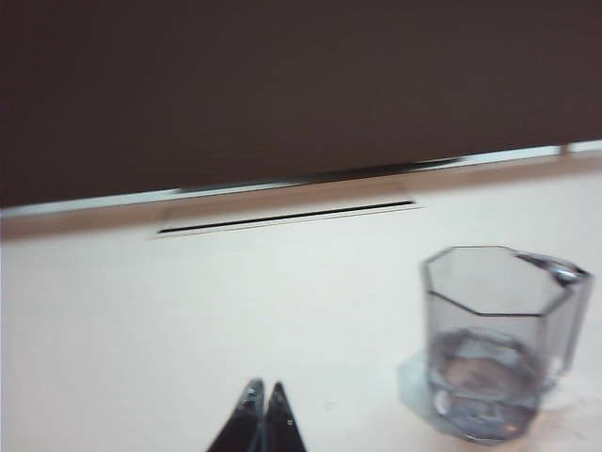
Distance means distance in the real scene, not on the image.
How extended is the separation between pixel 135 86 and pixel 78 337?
1.281 ft

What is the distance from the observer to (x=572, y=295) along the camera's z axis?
237 mm

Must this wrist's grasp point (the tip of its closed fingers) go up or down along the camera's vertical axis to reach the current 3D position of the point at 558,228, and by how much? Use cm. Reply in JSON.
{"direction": "up", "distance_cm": 3.6}

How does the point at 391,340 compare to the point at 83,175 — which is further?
the point at 83,175

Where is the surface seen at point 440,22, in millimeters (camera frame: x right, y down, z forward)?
(195, -304, 636)

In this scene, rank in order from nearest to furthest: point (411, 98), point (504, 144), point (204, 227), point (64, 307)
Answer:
point (64, 307), point (204, 227), point (411, 98), point (504, 144)

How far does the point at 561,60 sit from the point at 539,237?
0.353 meters

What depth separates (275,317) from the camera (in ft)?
1.342

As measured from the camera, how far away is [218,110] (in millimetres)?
667

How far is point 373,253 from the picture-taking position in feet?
1.656

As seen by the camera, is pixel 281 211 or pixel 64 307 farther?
pixel 281 211

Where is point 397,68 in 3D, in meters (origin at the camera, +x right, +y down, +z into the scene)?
(0.136, -0.245, 0.662)

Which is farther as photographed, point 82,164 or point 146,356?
point 82,164

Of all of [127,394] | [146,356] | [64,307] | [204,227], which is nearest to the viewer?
[127,394]

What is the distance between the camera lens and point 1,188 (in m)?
0.696

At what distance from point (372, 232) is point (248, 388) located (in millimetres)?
287

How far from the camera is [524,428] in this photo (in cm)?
27.0

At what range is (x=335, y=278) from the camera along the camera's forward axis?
1.522 feet

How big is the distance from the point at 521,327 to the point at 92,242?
1.868 feet

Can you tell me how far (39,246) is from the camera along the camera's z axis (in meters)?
0.612

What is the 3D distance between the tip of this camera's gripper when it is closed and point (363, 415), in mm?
229

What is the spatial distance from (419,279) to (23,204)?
2.137 feet

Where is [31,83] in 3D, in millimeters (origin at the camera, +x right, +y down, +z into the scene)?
(-404, -209, 623)

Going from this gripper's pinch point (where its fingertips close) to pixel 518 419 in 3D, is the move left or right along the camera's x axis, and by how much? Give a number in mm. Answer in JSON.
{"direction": "right", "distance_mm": 137}

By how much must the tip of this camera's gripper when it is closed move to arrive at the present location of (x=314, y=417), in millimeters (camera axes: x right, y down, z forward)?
(13, 95, 206)

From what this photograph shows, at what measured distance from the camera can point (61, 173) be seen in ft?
2.271

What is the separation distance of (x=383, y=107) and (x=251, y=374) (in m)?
0.493
